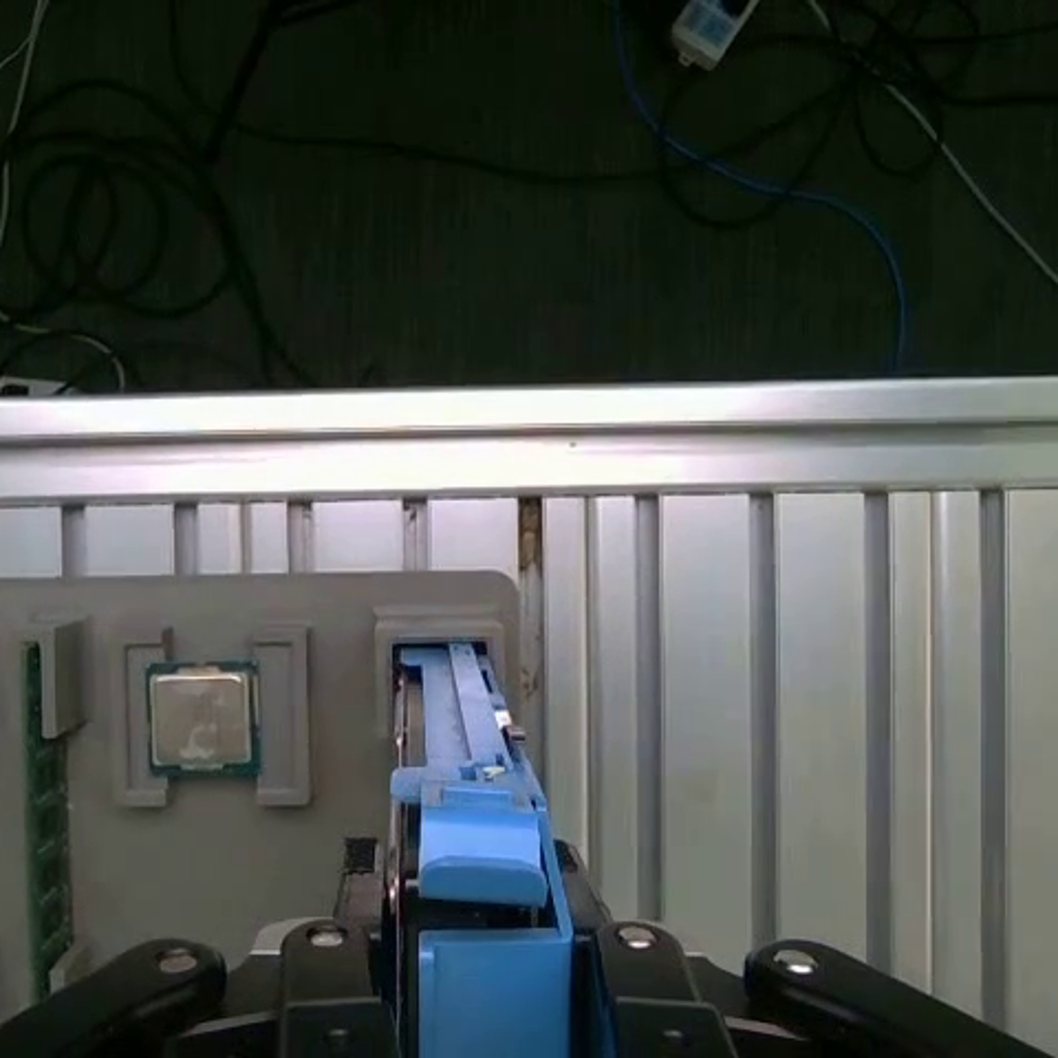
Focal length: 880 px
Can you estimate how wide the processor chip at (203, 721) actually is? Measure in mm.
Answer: ~36 millimeters
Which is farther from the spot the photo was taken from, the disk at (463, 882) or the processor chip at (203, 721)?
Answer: The processor chip
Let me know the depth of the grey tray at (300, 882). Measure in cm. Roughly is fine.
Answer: ~30 centimeters
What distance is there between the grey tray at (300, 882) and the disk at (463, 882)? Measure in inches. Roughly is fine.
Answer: ~8 inches
